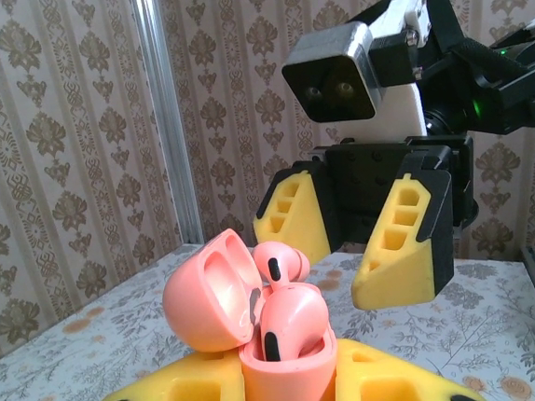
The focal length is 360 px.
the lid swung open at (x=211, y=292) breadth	21 millimetres.
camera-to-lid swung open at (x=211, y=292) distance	69 millimetres.
